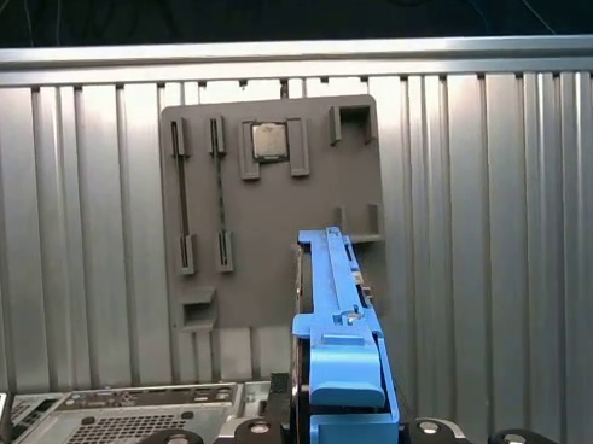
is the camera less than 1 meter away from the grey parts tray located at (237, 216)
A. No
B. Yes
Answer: B. Yes
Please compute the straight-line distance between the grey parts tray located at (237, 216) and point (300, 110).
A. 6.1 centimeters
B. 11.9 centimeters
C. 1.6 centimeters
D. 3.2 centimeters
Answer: B. 11.9 centimeters
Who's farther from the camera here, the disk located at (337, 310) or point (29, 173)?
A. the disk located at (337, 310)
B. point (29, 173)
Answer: B. point (29, 173)
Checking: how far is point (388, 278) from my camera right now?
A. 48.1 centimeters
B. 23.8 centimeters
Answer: A. 48.1 centimeters
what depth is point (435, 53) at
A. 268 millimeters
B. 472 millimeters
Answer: B. 472 millimeters
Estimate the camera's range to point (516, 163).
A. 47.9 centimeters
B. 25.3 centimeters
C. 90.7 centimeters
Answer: A. 47.9 centimeters
